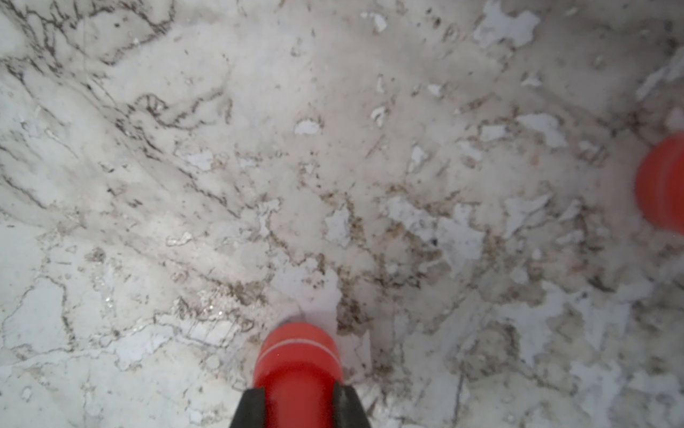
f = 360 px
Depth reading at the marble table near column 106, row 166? 10.4 cm
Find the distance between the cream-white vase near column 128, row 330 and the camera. I can't tell, because I don't see any cream-white vase.
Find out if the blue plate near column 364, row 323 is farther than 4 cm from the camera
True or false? I can't spot any blue plate.
